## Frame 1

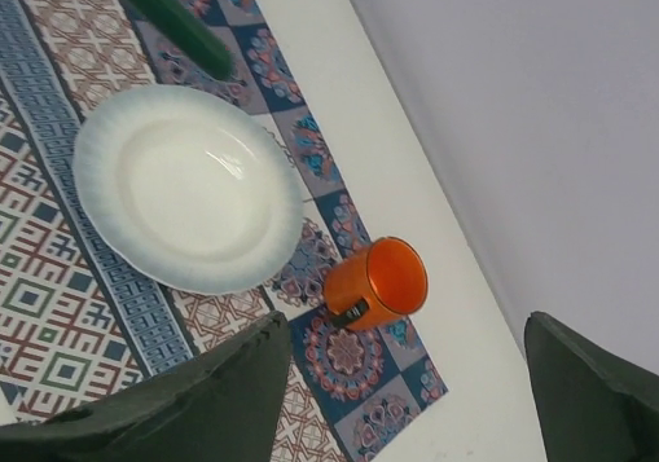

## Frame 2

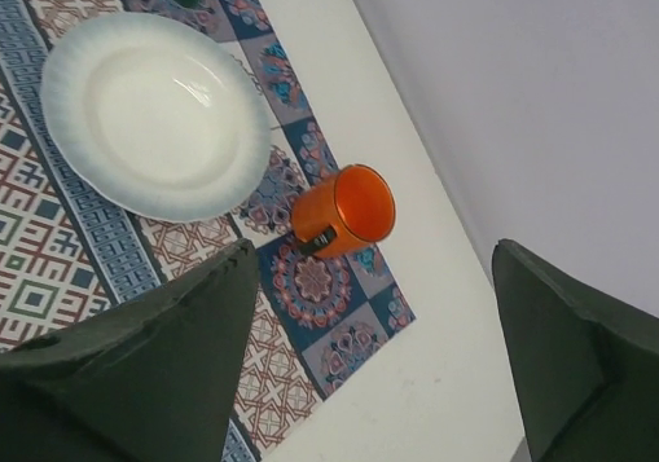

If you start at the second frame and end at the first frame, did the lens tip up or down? up
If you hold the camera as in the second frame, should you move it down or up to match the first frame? up
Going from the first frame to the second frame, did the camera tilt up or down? down
